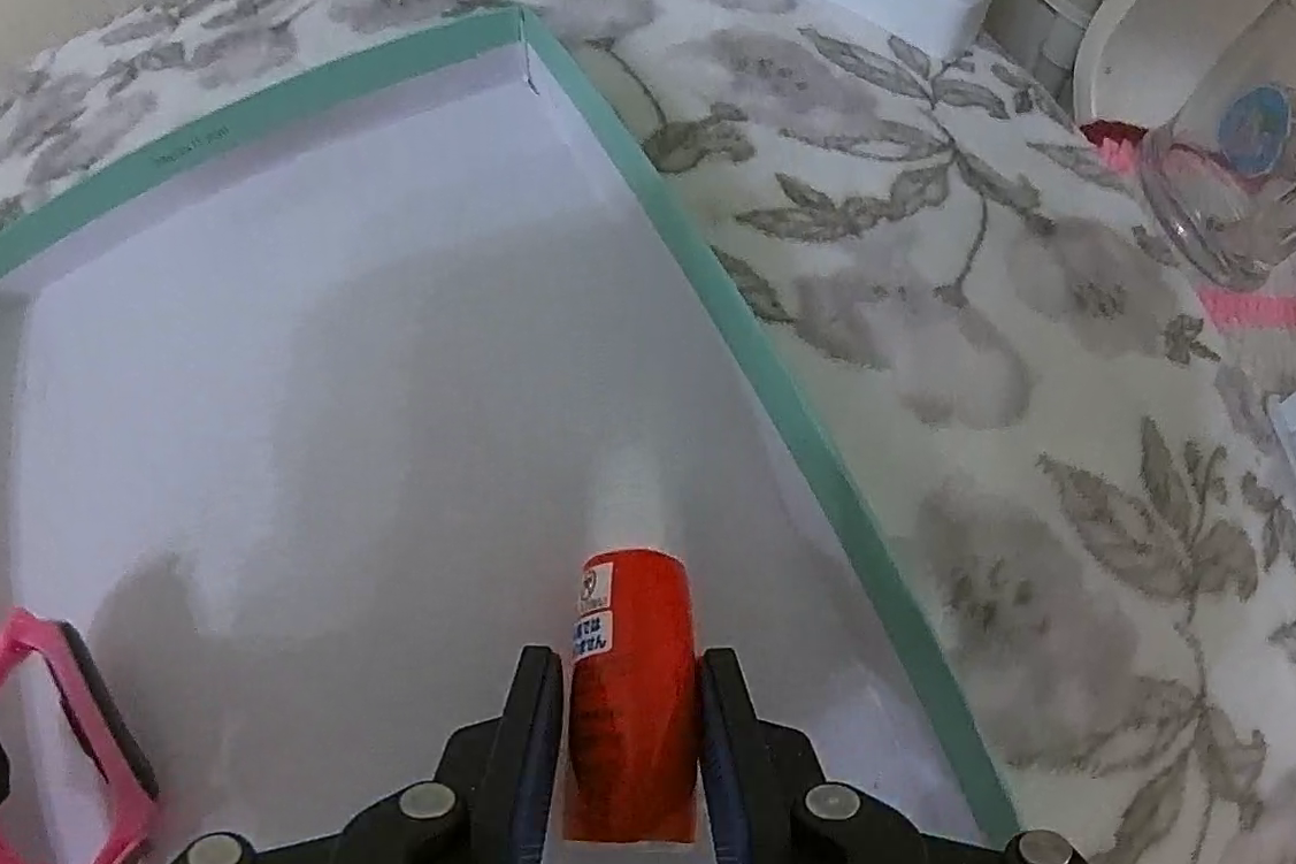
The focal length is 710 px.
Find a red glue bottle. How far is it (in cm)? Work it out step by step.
Pixel: (631, 685)
Edge pixels: (574, 646), (694, 650)
Size in pixels = sqrt((694 - 574)^2 + (650 - 646)^2) = 120 px
Real size: about 2.0 cm
Distance from the camera = focal length * real size / size in pixels = 710 * 2.0 / 120 = 11.8 cm
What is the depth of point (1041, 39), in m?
0.292
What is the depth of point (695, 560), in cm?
14.9
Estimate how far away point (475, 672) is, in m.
0.139
